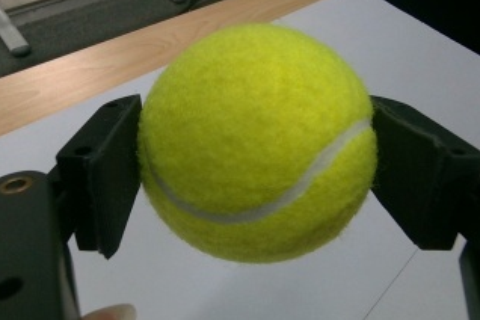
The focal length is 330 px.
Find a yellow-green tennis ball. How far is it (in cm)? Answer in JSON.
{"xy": [255, 136], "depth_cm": 6.1}
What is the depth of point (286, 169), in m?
0.062
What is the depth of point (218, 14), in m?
0.483
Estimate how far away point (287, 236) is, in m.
0.069
